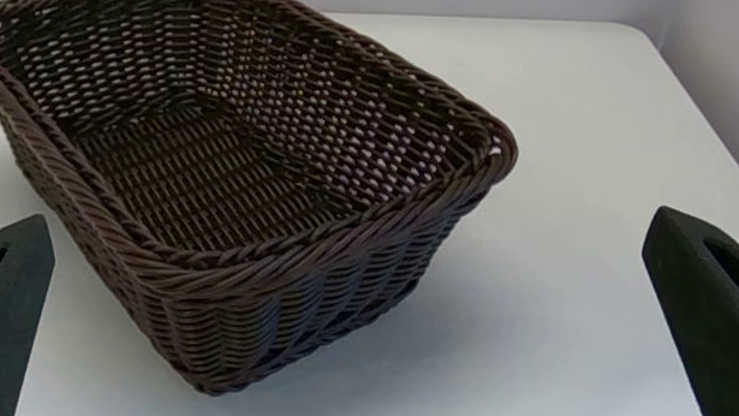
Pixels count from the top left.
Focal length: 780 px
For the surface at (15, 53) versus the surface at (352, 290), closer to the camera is the surface at (352, 290).
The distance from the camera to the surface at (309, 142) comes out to 45 centimetres.
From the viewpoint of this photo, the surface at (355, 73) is 42 centimetres away.
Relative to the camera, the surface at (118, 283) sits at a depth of 33 centimetres.
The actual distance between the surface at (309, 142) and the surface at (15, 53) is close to 18 centimetres.
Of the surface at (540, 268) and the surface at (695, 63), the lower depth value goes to the surface at (540, 268).
